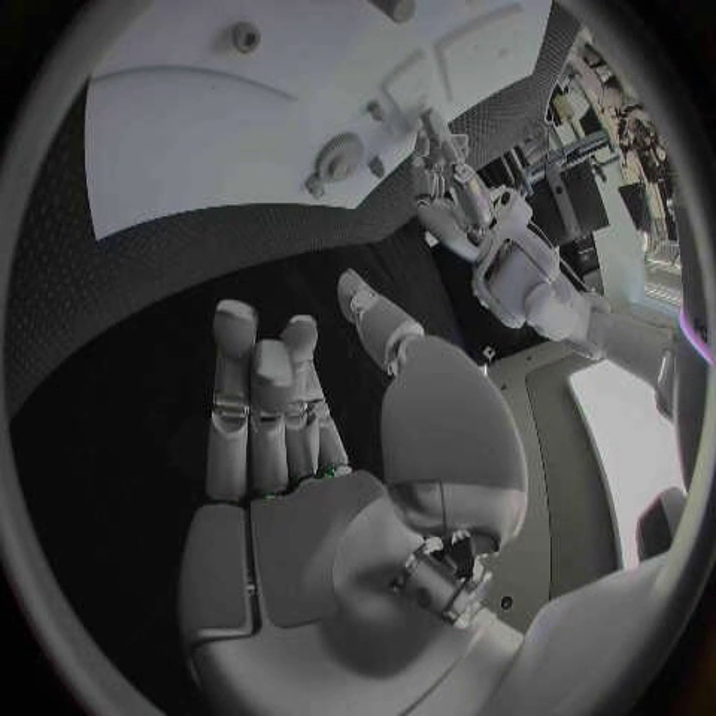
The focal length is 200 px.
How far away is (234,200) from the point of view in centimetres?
16.2

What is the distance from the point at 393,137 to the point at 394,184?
159mm

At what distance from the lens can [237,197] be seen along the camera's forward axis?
162 millimetres

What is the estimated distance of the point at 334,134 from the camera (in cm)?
16.1

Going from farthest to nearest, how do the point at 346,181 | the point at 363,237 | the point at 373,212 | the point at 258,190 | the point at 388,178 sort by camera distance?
the point at 363,237
the point at 373,212
the point at 388,178
the point at 346,181
the point at 258,190

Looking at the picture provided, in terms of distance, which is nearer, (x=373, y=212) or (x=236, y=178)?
(x=236, y=178)

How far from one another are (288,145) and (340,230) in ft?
1.006

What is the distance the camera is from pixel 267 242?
28.8 cm

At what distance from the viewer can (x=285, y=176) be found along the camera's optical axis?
0.180m

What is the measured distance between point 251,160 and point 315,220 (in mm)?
200

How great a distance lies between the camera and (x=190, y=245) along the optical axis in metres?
0.168

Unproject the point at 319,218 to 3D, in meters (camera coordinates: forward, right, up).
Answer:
(0.327, -0.058, 0.201)

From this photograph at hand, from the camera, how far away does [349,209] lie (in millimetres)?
360

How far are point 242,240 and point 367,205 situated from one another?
0.899ft

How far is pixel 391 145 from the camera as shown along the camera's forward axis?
0.222 meters

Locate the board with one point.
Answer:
[194,112]

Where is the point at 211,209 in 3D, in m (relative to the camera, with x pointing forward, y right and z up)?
(0.152, -0.144, 0.120)

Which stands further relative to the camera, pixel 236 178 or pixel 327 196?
pixel 327 196
